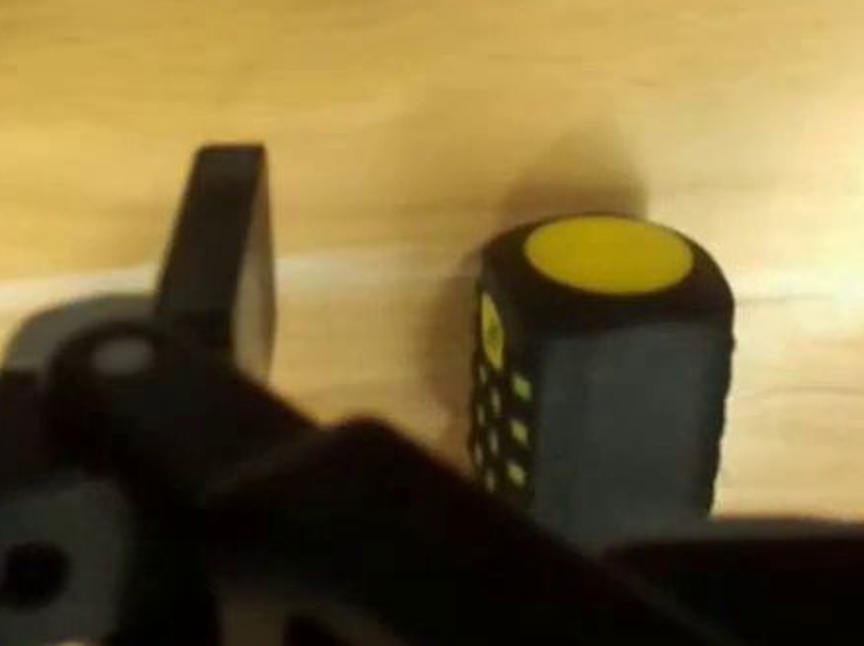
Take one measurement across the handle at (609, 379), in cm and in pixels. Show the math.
Real size: about 3.3 cm
Opposite edges: (471, 369), (729, 389)
Size in pixels = sqrt((729 - 471)^2 + (389 - 369)^2) = 259 px
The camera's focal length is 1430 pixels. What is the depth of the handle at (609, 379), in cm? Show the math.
Distance from the camera = focal length * real size / size in pixels = 1430 * 3.3 / 259 = 18.2 cm
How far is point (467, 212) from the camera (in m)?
0.189
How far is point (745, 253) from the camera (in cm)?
19.8
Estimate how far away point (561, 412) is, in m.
0.175
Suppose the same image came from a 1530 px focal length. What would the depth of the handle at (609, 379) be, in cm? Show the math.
Distance from the camera = focal length * real size / size in pixels = 1530 * 3.3 / 259 = 19.5 cm
